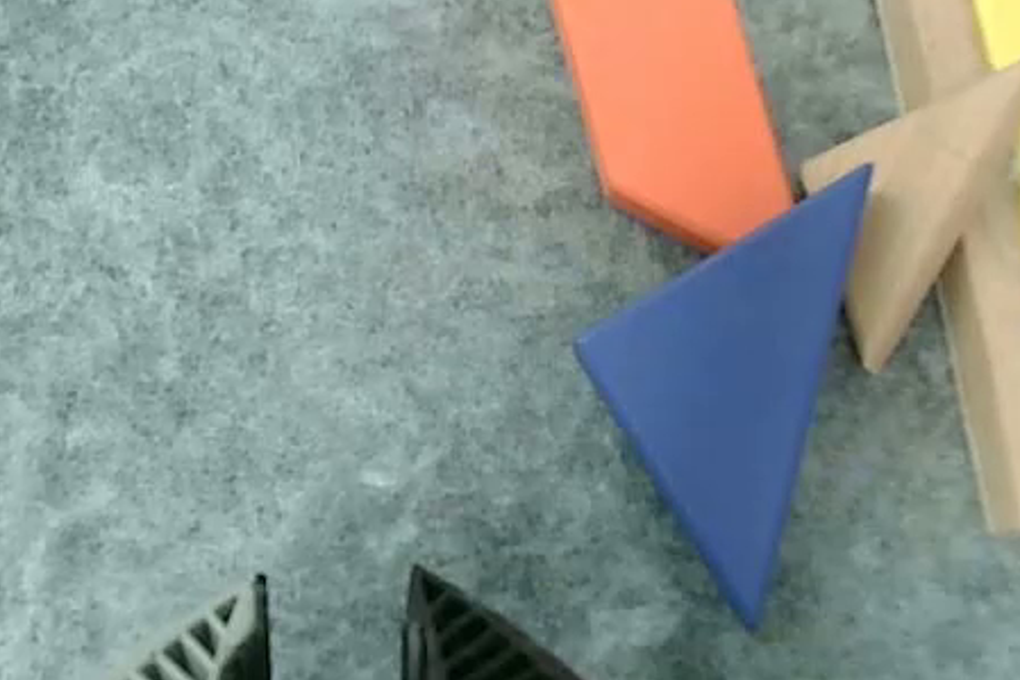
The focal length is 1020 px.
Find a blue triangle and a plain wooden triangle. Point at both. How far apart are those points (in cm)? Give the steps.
Blue triangle: pixel (705, 371), depth: about 14.4 cm
Plain wooden triangle: pixel (943, 155), depth: about 14.4 cm
Difference across the image: about 4.5 cm
Depth difference = 14.4 - 14.4 = 0.0 cm
Straight-line distance = sqrt(difference across the image^2 + depth difference^2) = sqrt(4.5^2 + 0.0^2) = 4.5 cm
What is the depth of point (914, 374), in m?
0.155
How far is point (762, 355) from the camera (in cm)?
14.3
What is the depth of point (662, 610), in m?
0.149
